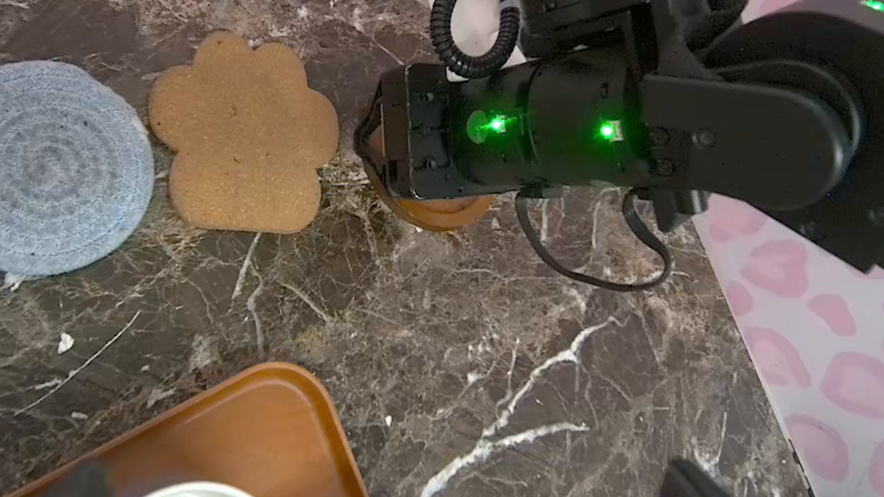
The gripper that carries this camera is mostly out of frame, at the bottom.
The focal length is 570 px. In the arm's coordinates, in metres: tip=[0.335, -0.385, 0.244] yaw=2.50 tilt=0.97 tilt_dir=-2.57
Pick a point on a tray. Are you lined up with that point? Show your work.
Tray: pixel (256, 433)
Spot straight below the gripper: (159, 460)
Offset right in the picture: about 0.047 m
Offset up in the picture: about 0.012 m
Picture right, in the arm's axes = (cos(yaw), sin(yaw)) = (cos(2.50), sin(2.50)) = (-0.801, 0.598)
Picture up, in the arm's axes = (-sin(yaw), cos(yaw)) = (-0.598, -0.801)
Move = offset right * picture right + offset up * picture up = 0.047 * (-0.801, 0.598) + 0.012 * (-0.598, -0.801) = (-0.045, 0.018) m
Target = tip + move = (0.335, -0.385) + (-0.045, 0.018) = (0.290, -0.367) m
Distance to move = sqrt((-0.045)^2 + 0.018^2) = 0.048 m
Lined up (within 0.02 m)? 0.048 >= 0.02, so no
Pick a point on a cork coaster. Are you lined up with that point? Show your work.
Cork coaster: pixel (233, 111)
Spot straight below the gripper: (159, 460)
Offset right in the picture: about 0.017 m
Offset up in the picture: about 0.181 m
Picture right, in the arm's axes = (cos(yaw), sin(yaw)) = (cos(2.50), sin(2.50)) = (-0.801, 0.598)
Picture up, in the arm's axes = (-sin(yaw), cos(yaw)) = (-0.598, -0.801)
Move = offset right * picture right + offset up * picture up = 0.017 * (-0.801, 0.598) + 0.181 * (-0.598, -0.801) = (-0.122, -0.135) m
Target = tip + move = (0.335, -0.385) + (-0.122, -0.135) = (0.213, -0.520) m
Distance to move = sqrt((-0.122)^2 + (-0.135)^2) = 0.182 m
Lined up (within 0.02 m)? 0.182 >= 0.02, so no
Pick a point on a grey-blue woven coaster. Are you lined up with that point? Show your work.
Grey-blue woven coaster: pixel (36, 154)
Spot straight below the gripper: (159, 460)
Offset right in the picture: about -0.080 m
Offset up in the picture: about 0.135 m
Picture right, in the arm's axes = (cos(yaw), sin(yaw)) = (cos(2.50), sin(2.50)) = (-0.801, 0.598)
Picture up, in the arm's axes = (-sin(yaw), cos(yaw)) = (-0.598, -0.801)
Move = offset right * picture right + offset up * picture up = -0.080 * (-0.801, 0.598) + 0.135 * (-0.598, -0.801) = (-0.017, -0.156) m
Target = tip + move = (0.335, -0.385) + (-0.017, -0.156) = (0.318, -0.541) m
Distance to move = sqrt((-0.017)^2 + (-0.156)^2) = 0.157 m
Lined up (within 0.02 m)? 0.157 >= 0.02, so no
